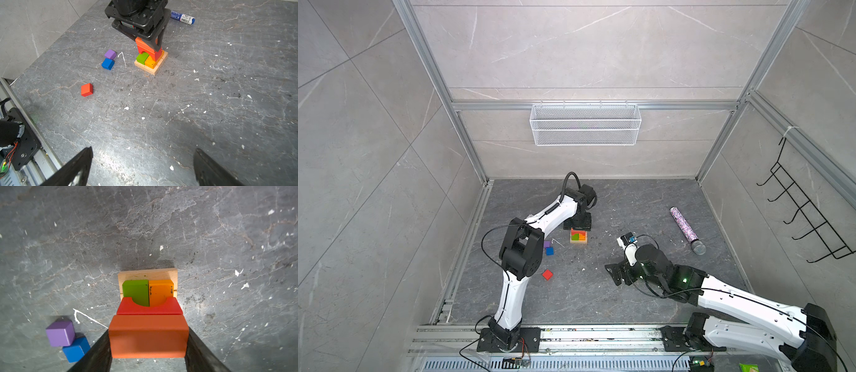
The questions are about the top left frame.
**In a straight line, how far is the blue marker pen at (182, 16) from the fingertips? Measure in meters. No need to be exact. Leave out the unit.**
0.41

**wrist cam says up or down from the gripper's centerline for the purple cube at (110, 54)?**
up

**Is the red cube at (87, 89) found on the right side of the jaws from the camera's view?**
No

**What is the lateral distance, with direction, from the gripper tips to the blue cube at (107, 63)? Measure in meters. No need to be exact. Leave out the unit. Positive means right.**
-0.11

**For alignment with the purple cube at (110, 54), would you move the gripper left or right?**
left

